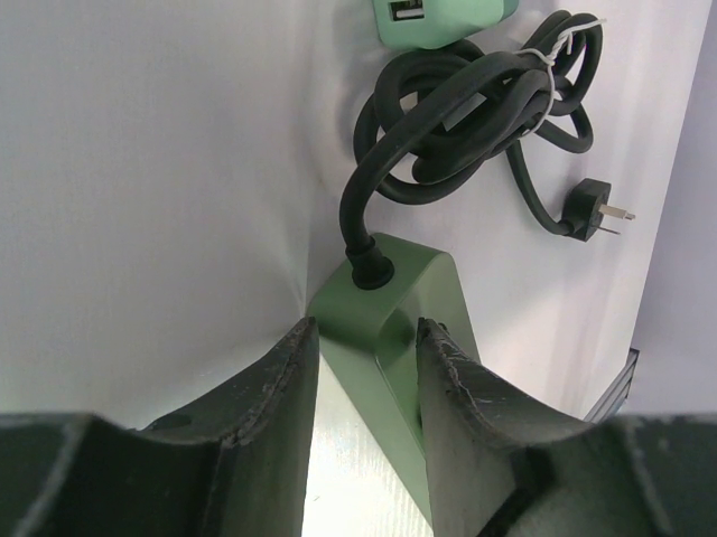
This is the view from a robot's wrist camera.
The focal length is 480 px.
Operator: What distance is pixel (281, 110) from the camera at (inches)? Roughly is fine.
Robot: Roughly 5 in.
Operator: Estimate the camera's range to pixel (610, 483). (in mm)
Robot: The camera is 33 mm from pixel (610, 483).
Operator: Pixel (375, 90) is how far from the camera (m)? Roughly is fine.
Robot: The depth is 0.14 m.
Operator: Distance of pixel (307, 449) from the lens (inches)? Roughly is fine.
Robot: I'd say 4 in.
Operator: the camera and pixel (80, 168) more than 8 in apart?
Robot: no
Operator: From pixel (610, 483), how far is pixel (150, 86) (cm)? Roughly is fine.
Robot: That's roughly 11 cm.
